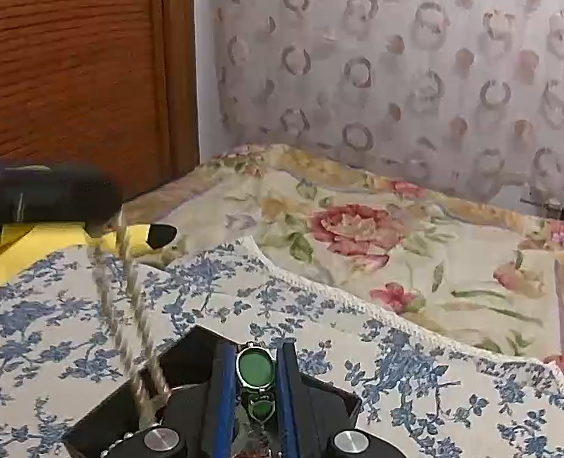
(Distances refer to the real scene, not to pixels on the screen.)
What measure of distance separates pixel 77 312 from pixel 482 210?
3.931 ft

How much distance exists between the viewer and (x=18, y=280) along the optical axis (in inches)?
16.74

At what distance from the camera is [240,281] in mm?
785

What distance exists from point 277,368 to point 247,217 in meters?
1.03

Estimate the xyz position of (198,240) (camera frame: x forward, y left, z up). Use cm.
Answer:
(98.5, 19.3, -2.5)

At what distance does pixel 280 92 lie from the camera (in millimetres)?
2157

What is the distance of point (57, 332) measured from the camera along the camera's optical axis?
35.8 centimetres

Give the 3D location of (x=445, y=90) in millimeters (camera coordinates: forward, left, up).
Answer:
(1818, -756, 637)

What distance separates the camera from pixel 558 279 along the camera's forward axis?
0.93 m

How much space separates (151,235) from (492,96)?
166.0cm

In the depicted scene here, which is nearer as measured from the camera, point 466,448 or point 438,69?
point 466,448

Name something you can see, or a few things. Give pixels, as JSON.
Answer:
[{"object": "strand", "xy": [121, 338]}]

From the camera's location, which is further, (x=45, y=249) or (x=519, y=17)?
(x=519, y=17)

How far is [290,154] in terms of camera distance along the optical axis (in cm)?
146.0

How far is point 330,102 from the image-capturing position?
2072mm

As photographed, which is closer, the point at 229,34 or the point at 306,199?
the point at 306,199

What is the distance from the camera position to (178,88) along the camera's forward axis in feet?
4.77

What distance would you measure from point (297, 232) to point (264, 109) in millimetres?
1315
